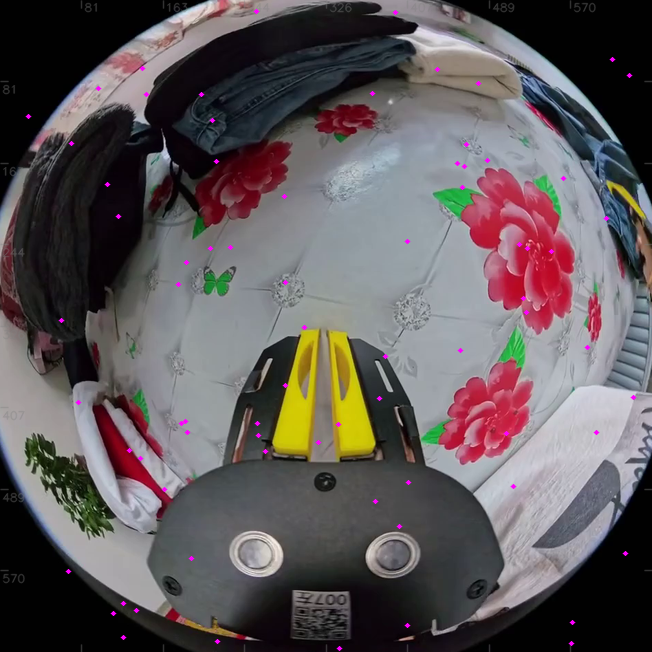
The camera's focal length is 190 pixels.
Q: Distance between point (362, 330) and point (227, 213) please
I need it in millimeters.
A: approx 197mm
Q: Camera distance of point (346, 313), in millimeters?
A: It's 171mm away.
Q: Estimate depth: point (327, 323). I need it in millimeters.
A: Approximately 174mm.
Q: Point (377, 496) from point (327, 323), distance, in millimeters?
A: They're about 144mm apart.
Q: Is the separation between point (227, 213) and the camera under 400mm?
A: yep
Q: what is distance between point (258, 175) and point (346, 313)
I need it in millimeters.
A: I get 187mm.
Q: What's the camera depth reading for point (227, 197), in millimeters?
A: It's 181mm away.
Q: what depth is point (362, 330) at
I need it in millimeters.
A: Its depth is about 170mm.
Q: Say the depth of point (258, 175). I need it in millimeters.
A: Point (258, 175) sits about 174mm away.
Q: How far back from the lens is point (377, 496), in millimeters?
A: It's about 40mm away.
